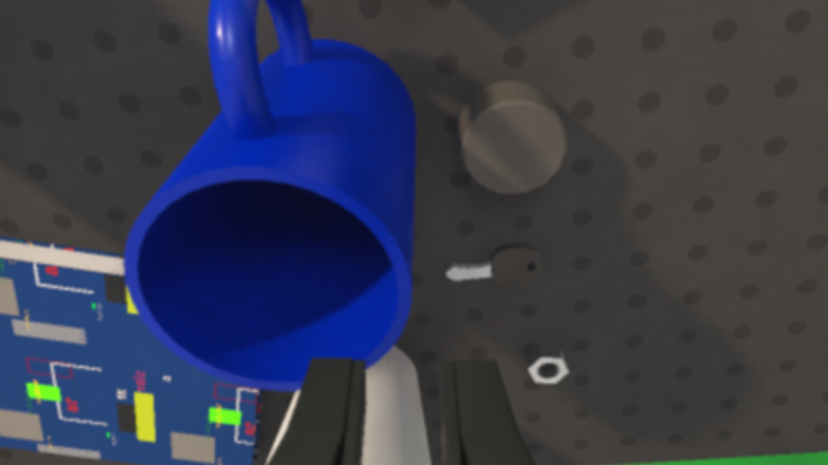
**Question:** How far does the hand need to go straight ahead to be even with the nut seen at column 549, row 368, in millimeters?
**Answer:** approximately 104 mm

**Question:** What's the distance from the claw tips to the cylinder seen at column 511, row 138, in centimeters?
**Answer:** approximately 9.7 cm

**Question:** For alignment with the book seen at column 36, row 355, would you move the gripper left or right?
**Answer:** left

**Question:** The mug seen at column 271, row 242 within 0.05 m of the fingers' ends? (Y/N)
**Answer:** N

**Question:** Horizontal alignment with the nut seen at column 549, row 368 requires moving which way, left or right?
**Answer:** right

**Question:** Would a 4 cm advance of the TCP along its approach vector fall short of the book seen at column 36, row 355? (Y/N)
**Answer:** Y

